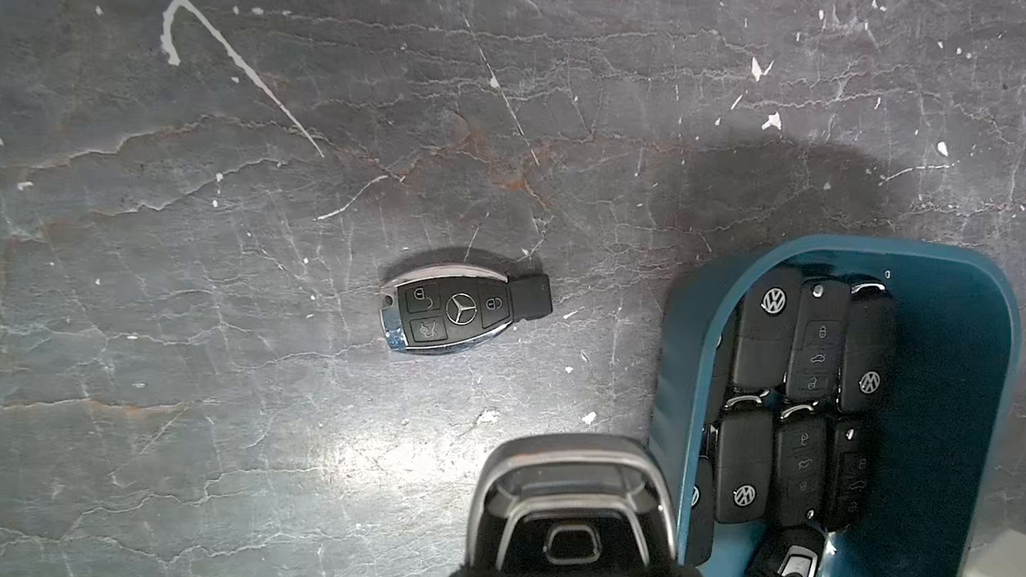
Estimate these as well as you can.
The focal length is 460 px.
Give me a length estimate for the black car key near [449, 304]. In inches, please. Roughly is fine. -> approx. 3 in
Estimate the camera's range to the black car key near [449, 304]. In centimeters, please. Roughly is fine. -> approx. 20 cm
